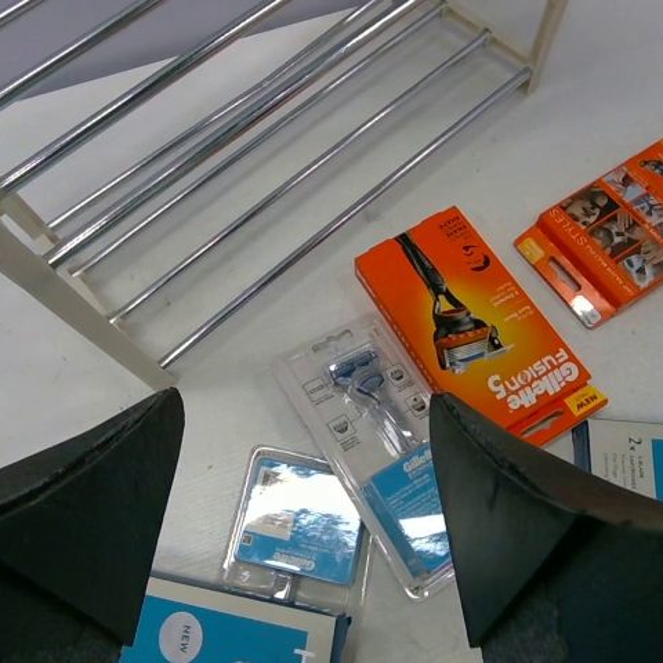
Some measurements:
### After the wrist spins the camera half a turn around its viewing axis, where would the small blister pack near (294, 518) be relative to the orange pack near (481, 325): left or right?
Right

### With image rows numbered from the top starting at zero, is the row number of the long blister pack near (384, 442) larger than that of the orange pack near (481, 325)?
Yes

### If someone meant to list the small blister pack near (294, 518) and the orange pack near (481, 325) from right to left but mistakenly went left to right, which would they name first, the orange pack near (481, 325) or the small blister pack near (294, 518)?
The small blister pack

